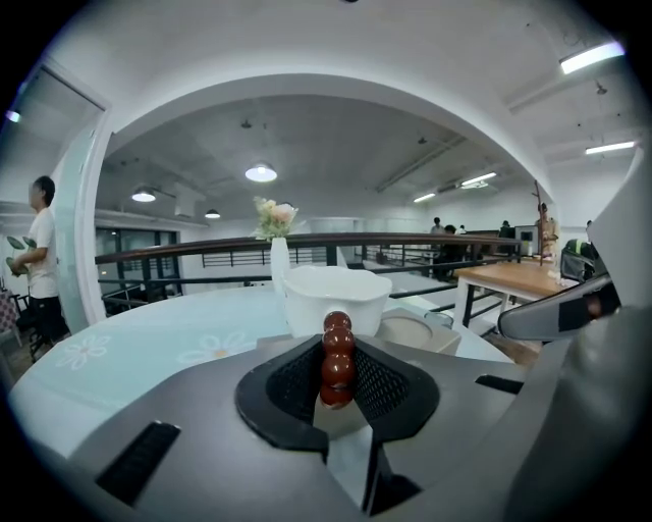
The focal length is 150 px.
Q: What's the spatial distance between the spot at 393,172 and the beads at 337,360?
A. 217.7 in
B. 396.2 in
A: A
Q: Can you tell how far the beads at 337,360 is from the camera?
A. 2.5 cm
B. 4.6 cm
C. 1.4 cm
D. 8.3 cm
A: D
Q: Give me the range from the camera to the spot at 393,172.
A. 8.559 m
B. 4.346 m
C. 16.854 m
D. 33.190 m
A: B
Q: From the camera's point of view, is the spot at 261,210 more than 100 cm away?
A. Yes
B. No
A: B
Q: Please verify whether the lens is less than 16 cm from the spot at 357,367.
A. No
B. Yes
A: B
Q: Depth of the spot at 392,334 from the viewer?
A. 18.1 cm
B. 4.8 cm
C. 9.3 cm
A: A
